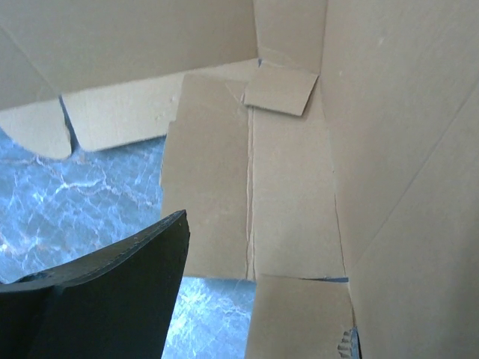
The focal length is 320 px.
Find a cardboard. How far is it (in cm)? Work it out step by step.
Pixel: (302, 323)
Opposite edges: (252, 317), (353, 322)
Apparent size = √((353 − 252)² + (322 − 317)²) = 101 px
Real size ≈ 6.4 cm
Depth = focal length × real size / apparent size = 320 × 6.4 / 101 = 20.3 cm
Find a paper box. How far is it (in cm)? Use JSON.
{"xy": [287, 87], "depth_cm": 28.7}
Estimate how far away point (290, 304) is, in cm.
21.0
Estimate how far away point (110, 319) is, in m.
0.081
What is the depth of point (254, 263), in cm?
22.7
